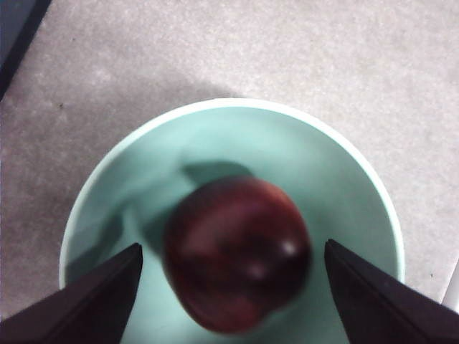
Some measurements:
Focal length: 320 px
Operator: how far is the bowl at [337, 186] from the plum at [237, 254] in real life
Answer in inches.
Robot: Measured in 3D, the distance from the plum at [237, 254] to the bowl at [337, 186] is 2.2in.
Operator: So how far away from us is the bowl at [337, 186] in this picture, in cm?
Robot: The bowl at [337, 186] appears at a camera distance of 14.0cm.
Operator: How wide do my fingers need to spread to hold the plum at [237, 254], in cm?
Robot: The span of the plum at [237, 254] from edge to edge is 5.6cm.
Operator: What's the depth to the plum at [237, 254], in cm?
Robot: The range from the camera to the plum at [237, 254] is 11.1cm.
